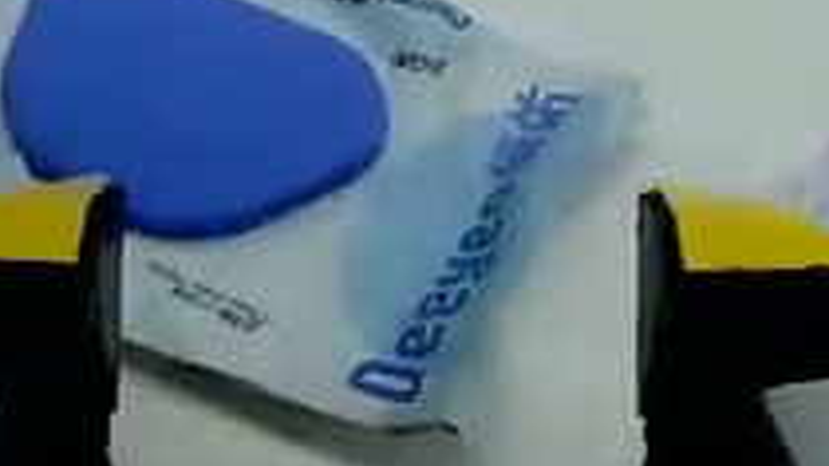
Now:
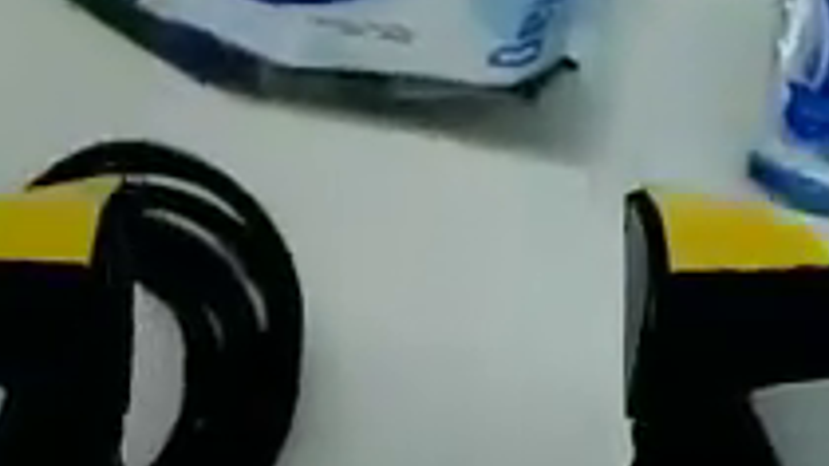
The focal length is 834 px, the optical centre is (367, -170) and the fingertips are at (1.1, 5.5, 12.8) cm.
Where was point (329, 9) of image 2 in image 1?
[169, 252]
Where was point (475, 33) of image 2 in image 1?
[341, 334]
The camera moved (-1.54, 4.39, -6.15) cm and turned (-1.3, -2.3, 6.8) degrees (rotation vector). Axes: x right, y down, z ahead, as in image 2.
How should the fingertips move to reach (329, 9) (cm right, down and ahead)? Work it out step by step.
In image 1: (169, 252)
Lens distortion: too large to triangulate
Depth ≈ 23.1 cm
Right of the camera = (x - centre x) × depth / focal length = (329 - 367) × 23.1 / 834 = -1.1 cm
Down from the camera = (y - centre y) × depth / focal length = (9 - (-170)) × 23.1 / 834 = 5.0 cm
From the fingertips = (right, down, depth) - fingertips = (-1.1, 5.0, 23.1) - (1.1, 5.5, 12.8) = (-2.2, -0.5, 10.3) cm
Is that point where the fingertips would close? no
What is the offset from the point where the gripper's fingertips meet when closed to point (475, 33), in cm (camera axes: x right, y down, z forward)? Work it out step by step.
In image 1: (341, 334)
Lens distortion: too large to triangulate
Depth ≈ 20.8 cm
Right of the camera ≈ 2.8 cm
Down from the camera ≈ 5.2 cm
From the fingertips = (right, down, depth) - fingertips = (2.8, 5.2, 20.8) - (1.1, 5.5, 12.8) = (1.7, -0.3, 8.0) cm
Is that point where the fingertips would close? no
